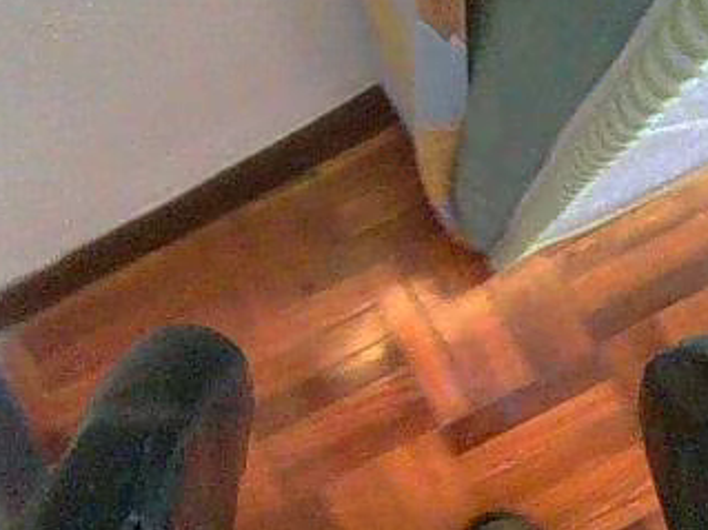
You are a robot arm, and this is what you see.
Input: Along the viewing direction, how far away is the parquet near (x=334, y=262)? A rough figure will do. Say it as you would aloud.
Output: sixty-nine centimetres
Input: Which lies at a shorter distance from the camera: the spot at pixel (x=234, y=291) or the spot at pixel (x=689, y=477)?
Output: the spot at pixel (x=689, y=477)
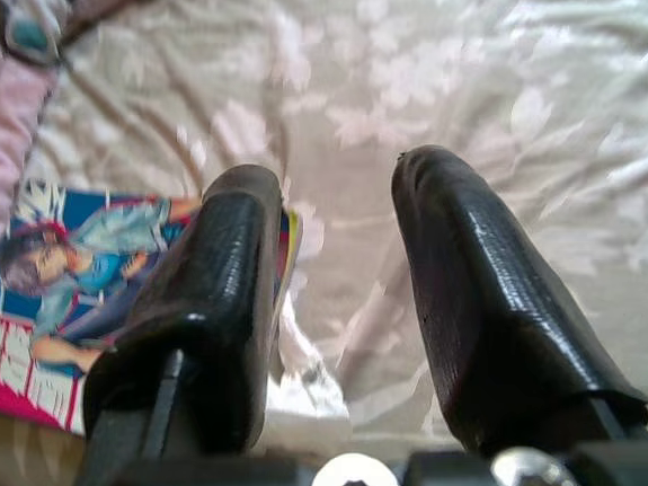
Input: Along the viewing direction, how far away is the spot at pixel (x=263, y=108)? A rough figure will do. Say it as you would aloud.
Output: thirty-three centimetres
Input: Which lies at a shorter distance from the camera: the spot at pixel (x=292, y=164) or the spot at pixel (x=122, y=439)?
Output: the spot at pixel (x=122, y=439)
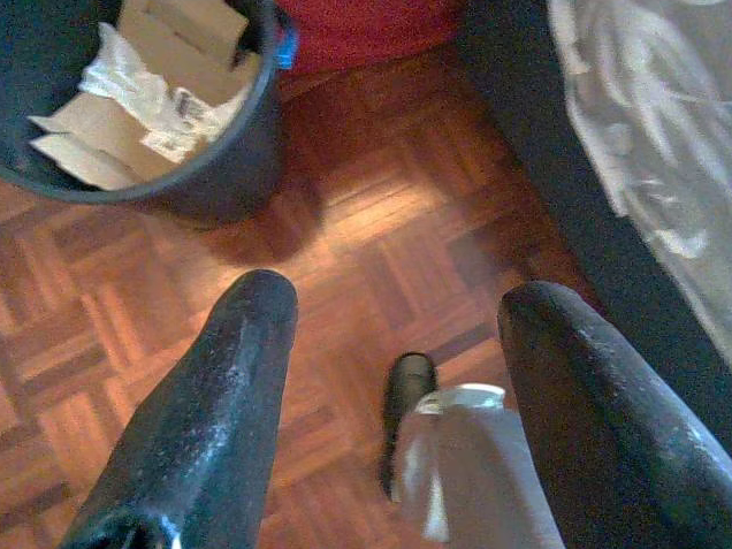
Input: Along the viewing direction, how far away is the parquet floor near (x=376, y=241)? A rough figure will do. Say it as you would aloud.
Output: sixty-five centimetres
Input: Which lies at a shorter distance from the camera: the spot at pixel (x=571, y=51) or the spot at pixel (x=208, y=259)?
Output: the spot at pixel (x=571, y=51)
